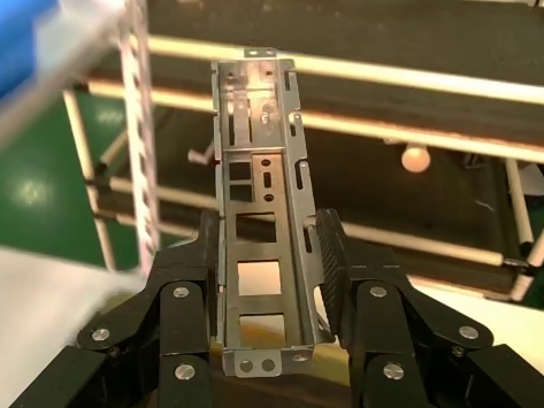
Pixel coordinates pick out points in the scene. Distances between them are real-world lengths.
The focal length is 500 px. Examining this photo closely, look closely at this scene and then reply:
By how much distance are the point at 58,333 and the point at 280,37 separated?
0.799 m

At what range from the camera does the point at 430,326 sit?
111 mm

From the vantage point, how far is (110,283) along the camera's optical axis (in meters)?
0.646

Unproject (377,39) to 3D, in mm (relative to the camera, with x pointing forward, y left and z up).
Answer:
(1170, -238, 373)

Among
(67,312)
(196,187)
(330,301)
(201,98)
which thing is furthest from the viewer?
(196,187)

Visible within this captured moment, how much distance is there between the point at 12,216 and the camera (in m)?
1.842

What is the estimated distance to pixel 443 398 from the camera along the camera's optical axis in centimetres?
11.1

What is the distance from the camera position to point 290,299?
15.5 cm

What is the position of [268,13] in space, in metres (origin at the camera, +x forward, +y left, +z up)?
(1.212, 0.011, 0.454)

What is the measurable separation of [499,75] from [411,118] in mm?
269

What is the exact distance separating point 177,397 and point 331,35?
1.156m

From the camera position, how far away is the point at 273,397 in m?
0.434

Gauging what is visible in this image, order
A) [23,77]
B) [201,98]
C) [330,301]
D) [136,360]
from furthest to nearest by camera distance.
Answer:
1. [201,98]
2. [23,77]
3. [330,301]
4. [136,360]

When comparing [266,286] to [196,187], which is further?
[196,187]

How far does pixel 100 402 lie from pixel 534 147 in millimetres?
1154

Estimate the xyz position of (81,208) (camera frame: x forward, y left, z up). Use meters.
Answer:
(1.939, 0.758, -0.018)

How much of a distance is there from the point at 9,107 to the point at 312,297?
23.9 cm

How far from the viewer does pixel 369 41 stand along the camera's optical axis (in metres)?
1.151

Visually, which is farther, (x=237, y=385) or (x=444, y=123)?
(x=444, y=123)

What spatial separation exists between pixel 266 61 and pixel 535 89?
39.72 inches

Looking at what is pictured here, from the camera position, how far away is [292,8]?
4.094ft

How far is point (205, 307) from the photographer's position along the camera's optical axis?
114 mm

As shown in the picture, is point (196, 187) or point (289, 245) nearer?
point (289, 245)
